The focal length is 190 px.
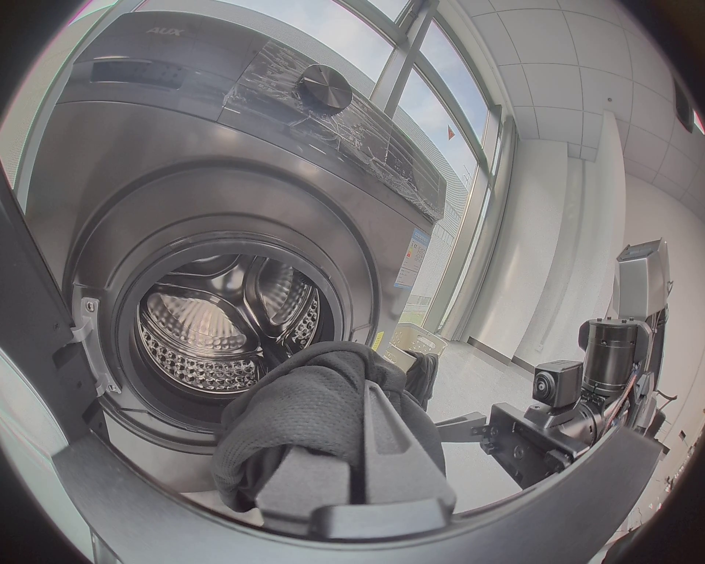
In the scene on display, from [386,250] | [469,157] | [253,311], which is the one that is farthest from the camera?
[469,157]

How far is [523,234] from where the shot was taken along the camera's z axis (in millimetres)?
1634

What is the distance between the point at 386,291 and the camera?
0.336m

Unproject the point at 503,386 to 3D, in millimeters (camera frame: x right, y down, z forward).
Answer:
(1317, 915, 1271)

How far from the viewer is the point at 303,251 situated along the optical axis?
0.222 m

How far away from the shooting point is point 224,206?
0.156 meters

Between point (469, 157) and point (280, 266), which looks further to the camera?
point (469, 157)

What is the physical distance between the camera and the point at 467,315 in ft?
6.444

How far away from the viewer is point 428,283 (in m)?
1.816

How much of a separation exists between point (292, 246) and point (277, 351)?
16.48 inches

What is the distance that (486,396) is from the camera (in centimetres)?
108.0

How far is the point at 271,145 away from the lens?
0.493 feet

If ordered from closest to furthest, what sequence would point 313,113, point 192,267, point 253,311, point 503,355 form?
1. point 313,113
2. point 192,267
3. point 253,311
4. point 503,355

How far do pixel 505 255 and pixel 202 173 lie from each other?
2.481m

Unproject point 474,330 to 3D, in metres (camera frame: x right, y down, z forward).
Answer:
(1.446, 0.578, 2.008)

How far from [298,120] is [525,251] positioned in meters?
2.441

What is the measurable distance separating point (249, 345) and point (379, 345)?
40.8 cm

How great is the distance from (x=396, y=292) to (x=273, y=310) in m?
0.383

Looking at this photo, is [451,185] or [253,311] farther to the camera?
[451,185]

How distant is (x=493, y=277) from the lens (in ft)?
6.138

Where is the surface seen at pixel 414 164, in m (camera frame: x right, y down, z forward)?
(0.098, -0.187, 0.267)

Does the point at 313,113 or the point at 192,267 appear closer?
the point at 313,113

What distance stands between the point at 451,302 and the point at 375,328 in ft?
6.236
